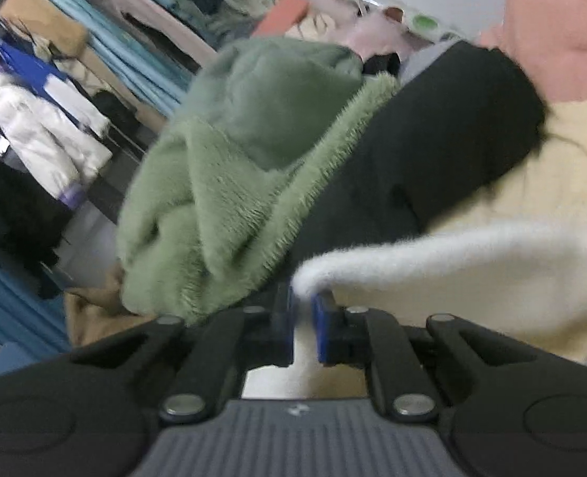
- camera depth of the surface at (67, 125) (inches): 49.4
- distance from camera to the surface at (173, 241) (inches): 19.2
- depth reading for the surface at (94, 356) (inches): 2.9
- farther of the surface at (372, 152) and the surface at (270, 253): surface at (270, 253)
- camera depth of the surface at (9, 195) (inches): 48.6
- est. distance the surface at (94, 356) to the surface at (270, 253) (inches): 13.2
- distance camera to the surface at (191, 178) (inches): 18.9
